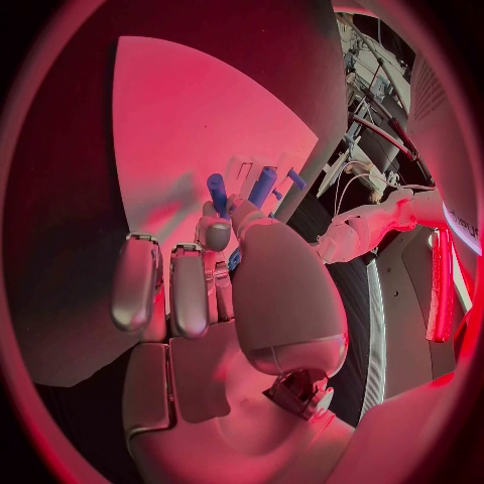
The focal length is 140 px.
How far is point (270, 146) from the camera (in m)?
0.162
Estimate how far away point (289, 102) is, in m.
0.128
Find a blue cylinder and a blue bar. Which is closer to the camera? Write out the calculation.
Blue cylinder: pixel (262, 187), depth ≈ 16.5 cm
Blue bar: pixel (292, 175), depth ≈ 24.7 cm
Depths: 16.5 < 24.7
Closer to the camera: blue cylinder
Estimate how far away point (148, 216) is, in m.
0.102
